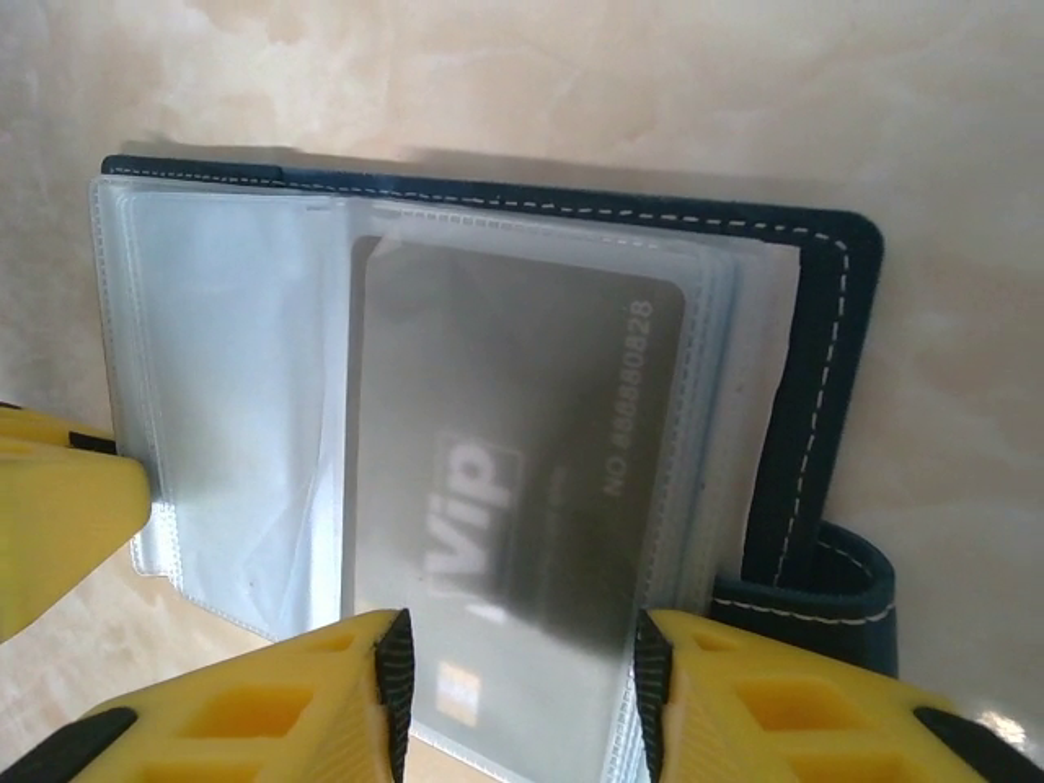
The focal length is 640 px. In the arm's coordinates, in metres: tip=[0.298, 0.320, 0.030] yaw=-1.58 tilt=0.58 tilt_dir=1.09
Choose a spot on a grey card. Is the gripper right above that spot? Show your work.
Grey card: at (506, 473)
Going straight down, the gripper lands at: (552, 616)
Gap right in the picture ≈ -0.007 m
Gap up in the picture ≈ 0.022 m
Picture right, in the arm's axes = (cos(yaw), sin(yaw)) = (cos(-1.58), sin(-1.58)) = (-0.009, -1.000)
Picture up, in the arm's axes = (-sin(yaw), cos(yaw)) = (1.000, -0.009)
Move = gap right × picture right + gap up × picture up = -0.007 × (-0.009, -1.000) + 0.022 × (1.000, -0.009) = (0.022, 0.007) m
Target = tip + move = (0.298, 0.320) + (0.022, 0.007) = (0.320, 0.327) m
Distance to move = √(0.022² + 0.007²) = 0.023 m
Lined up (within 0.02 m)? 0.023 ≥ 0.02, so no
